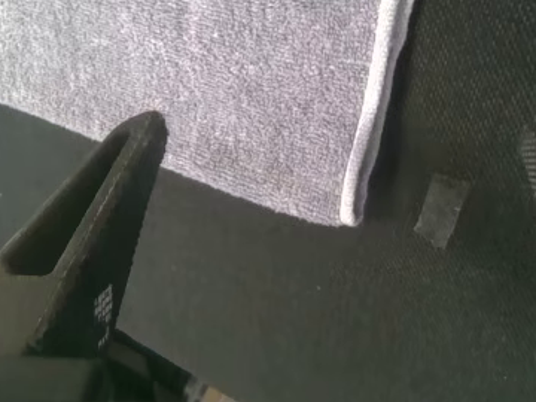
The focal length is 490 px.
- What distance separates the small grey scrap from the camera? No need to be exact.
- 19 cm
